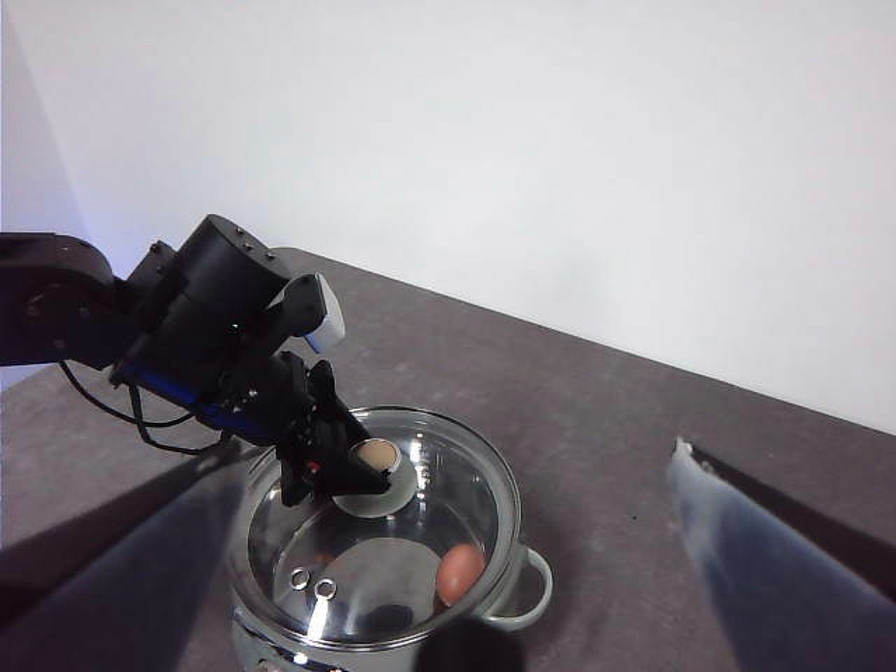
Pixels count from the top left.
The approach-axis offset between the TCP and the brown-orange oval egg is 306 millimeters.
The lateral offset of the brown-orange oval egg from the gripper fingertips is 3 millimeters to the right.
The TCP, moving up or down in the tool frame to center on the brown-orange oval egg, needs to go 305 millimeters down.
